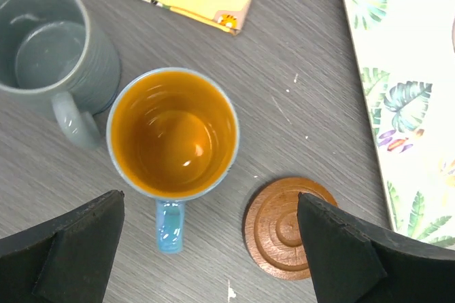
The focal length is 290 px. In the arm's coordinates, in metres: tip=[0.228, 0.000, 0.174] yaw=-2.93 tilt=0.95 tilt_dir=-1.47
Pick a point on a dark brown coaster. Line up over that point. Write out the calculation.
Dark brown coaster: at (271, 236)
Where the gripper would land: (201, 196)
Error right in the image ≈ 0.087 m
Error up in the image ≈ -0.046 m
Image right, in the arm's axes = (cos(yaw), sin(yaw)) = (cos(-2.93), sin(-2.93)) = (-0.978, -0.210)
Image up, in the arm's axes = (-sin(yaw), cos(yaw)) = (0.210, -0.978)
Move = error right · image right + error up · image up = 0.087 · (-0.978, -0.210) + (-0.046) · (0.210, -0.978) = (-0.095, 0.027) m
New position = tip + move = (0.228, 0.000) + (-0.095, 0.027) = (0.133, 0.027) m
Distance to move = √((-0.095)² + 0.027²) = 0.099 m
Lined up before moving (within 0.02 m)? 0.099 ≥ 0.02, so no
